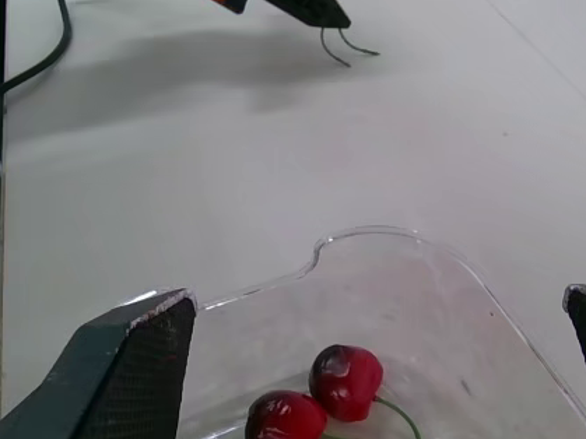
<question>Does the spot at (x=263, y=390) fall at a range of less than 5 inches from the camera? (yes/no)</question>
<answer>No</answer>
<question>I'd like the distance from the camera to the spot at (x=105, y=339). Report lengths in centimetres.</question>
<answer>Roughly 7.3 centimetres.</answer>
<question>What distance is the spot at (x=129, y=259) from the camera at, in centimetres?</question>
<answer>The spot at (x=129, y=259) sits about 28.6 centimetres away.</answer>
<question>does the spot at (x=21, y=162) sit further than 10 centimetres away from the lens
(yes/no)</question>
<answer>Yes</answer>
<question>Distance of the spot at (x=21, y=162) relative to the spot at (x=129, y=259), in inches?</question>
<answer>Close to 4.1 inches.</answer>
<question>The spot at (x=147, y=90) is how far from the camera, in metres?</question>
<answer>About 0.379 metres.</answer>
